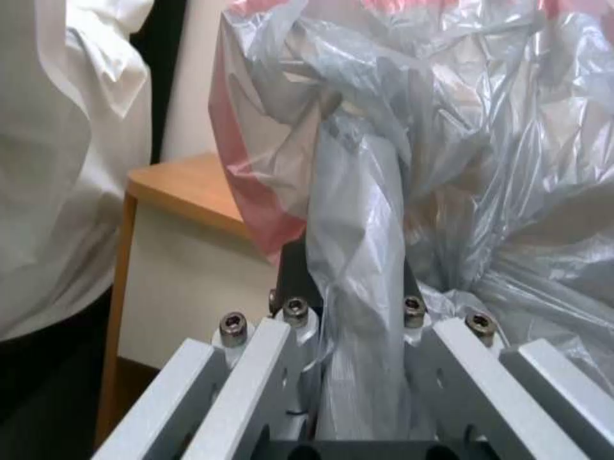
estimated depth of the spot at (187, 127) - 63.4 cm
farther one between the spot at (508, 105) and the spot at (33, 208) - The spot at (33, 208)
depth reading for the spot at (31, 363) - 34.3 cm
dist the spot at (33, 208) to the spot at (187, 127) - 46.7 cm
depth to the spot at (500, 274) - 13.2 cm
